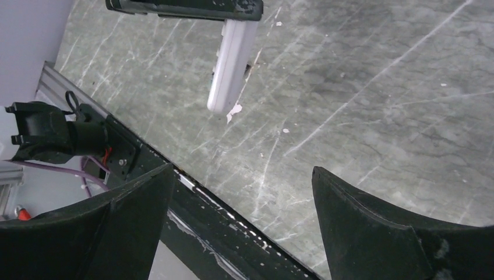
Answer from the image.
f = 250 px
Q1. How far away does the white remote control sit from the point where this was shot, in inches?
A1. 6.6 inches

Q2. What would a ruler say the white remote control is, lengthwise, in inches?
A2. 2.5 inches

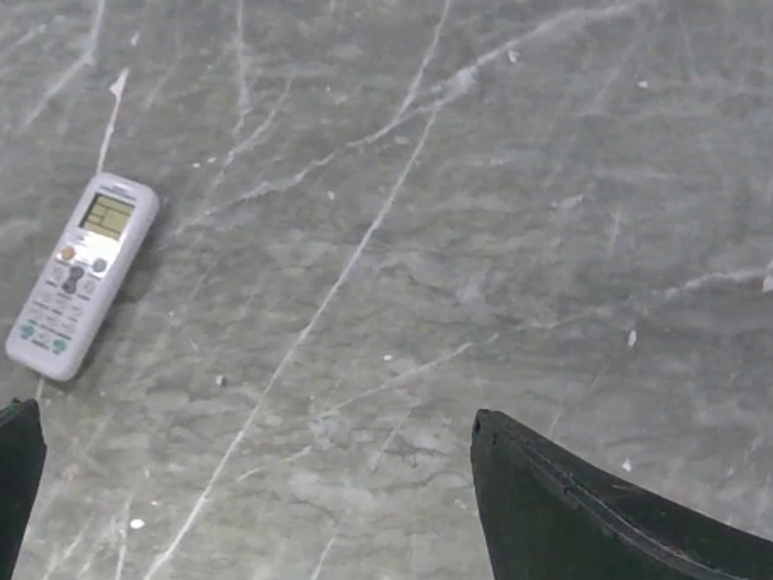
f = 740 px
Q3. How far away does the white remote control sit from the point where this was shot, in inches?
A3. 17.9 inches

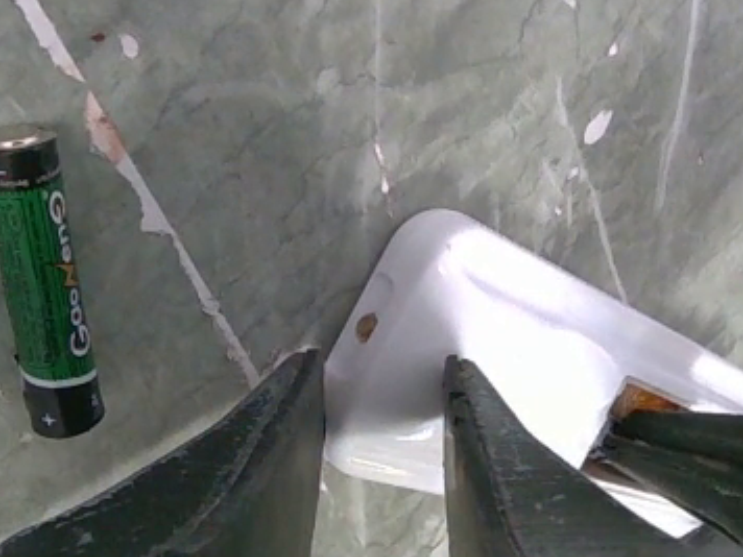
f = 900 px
Q4. How far away does the battery sit from the point where this was shot, in inches?
A4. 4.3 inches

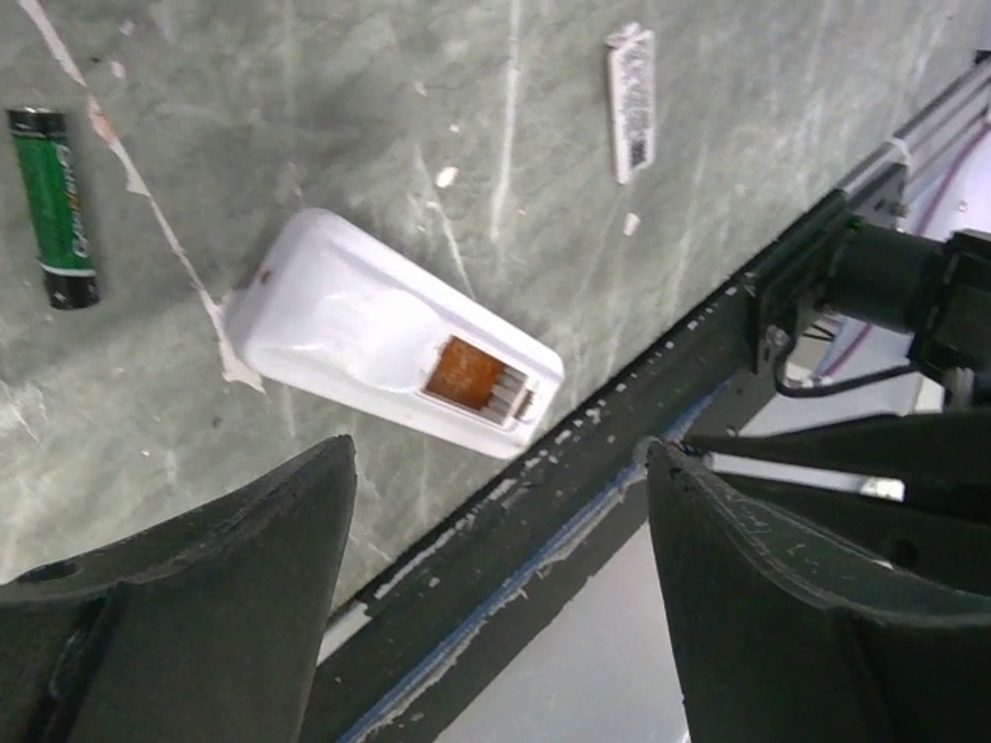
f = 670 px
Q5. How far away does the slim dark battery sit from the point where this was shot, in inches?
A5. 5.2 inches

